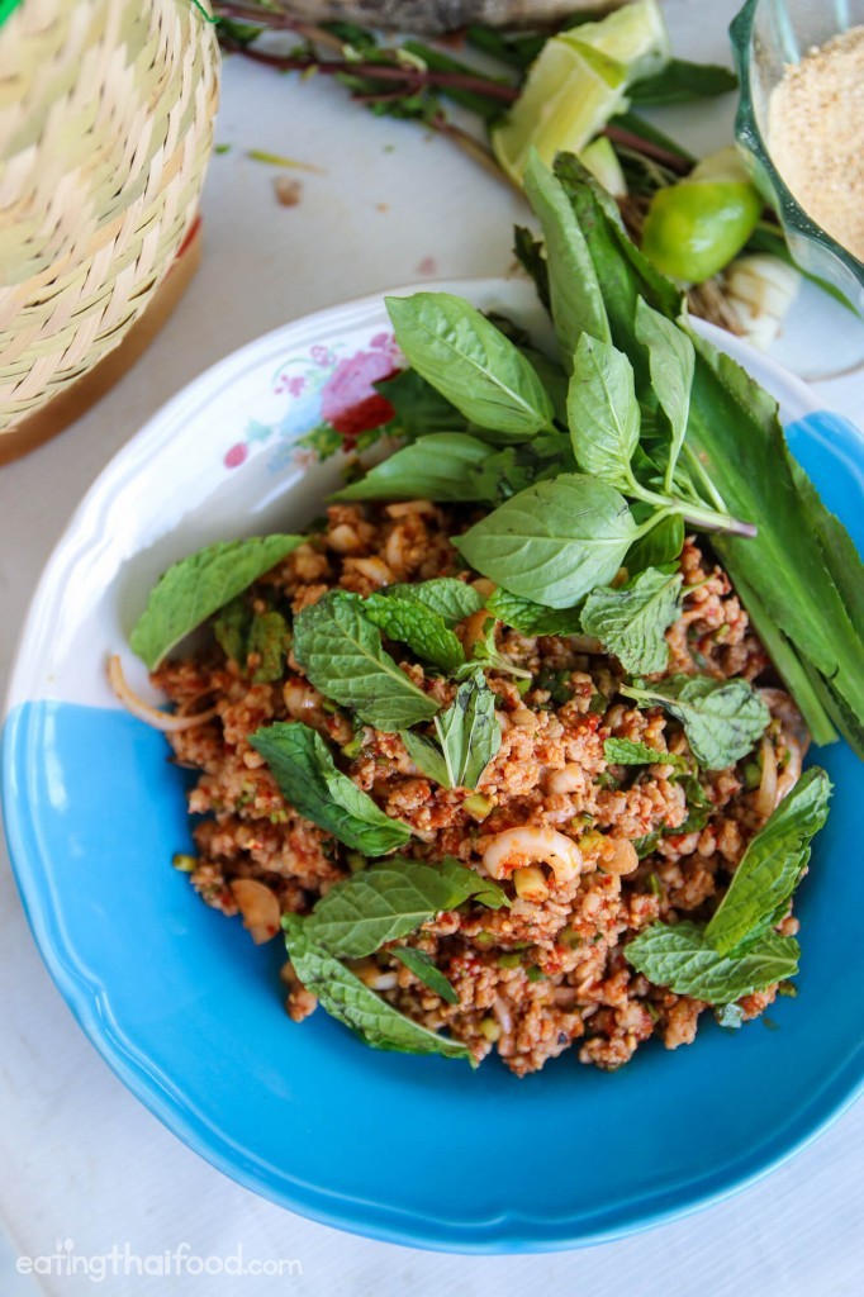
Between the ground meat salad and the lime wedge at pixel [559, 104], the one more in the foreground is the ground meat salad.
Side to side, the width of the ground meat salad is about 6.2 in.
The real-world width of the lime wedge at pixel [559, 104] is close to 0.9 in.
